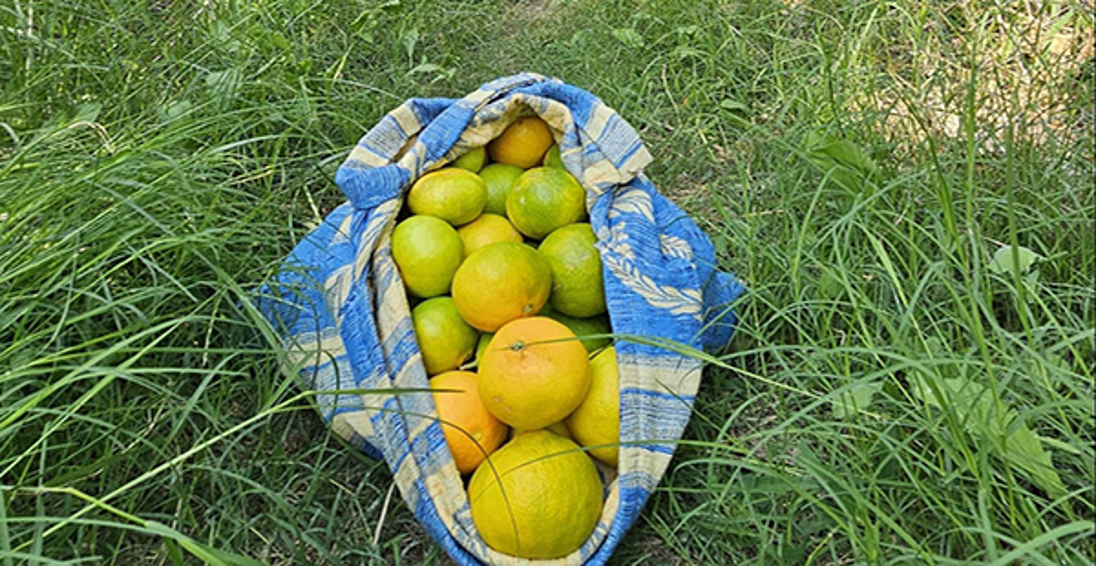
> depth from camera for the yellow citrus fruit located at x=536, y=497
a. 1.149m
b. 0.306m
c. 0.739m
d. 0.476m
c
> What is the direct line distance between the green citrus fruit located at x=501, y=285 and the yellow citrus fruit located at x=536, y=497?
a. 0.069m
b. 0.298m
c. 0.144m
d. 0.619m
c
> the green citrus fruit located at x=501, y=285 further than 0.43m from cam
a. Yes
b. No
a
> distance from camera to the spot at pixel x=108, y=422?
a. 1.661m
b. 0.763m
b
> Distance of the spot at pixel x=44, y=199 from the lens?
a. 0.378m
b. 0.819m
b
> How far is the spot at pixel x=349, y=451 from me, looking through this camera?
a. 0.227m
b. 1.595m
c. 0.434m
d. 0.832m
d
> Is the spot at pixel x=567, y=247 less than 0.58m away from where the picture was taken?
a. Yes
b. No
b
